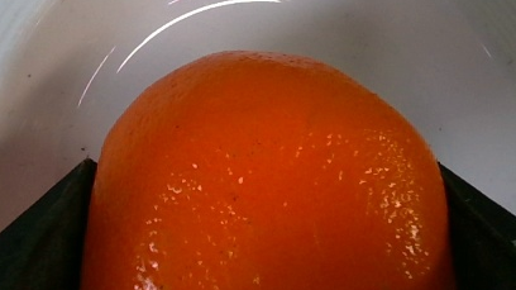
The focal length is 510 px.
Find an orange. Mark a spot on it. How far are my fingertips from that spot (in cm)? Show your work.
Where the fingertips would meet: at (255, 176), depth ≈ 10.2 cm
Orange: at (270, 218), depth ≈ 7.6 cm
Forward = object depth - fingertip depth = 7.6 - 10.2 = -2.6 cm
Right of the fingertips ≈ 0.0 cm
Down from the fingertips ≈ 0.1 cm
Total distance = √(forward² + right² + down²) = √((-2.6)² + 0.0² + 0.1²) = 2.6 cm
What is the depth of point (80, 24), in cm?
14.2
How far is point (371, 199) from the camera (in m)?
0.08
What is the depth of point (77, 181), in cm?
8.8
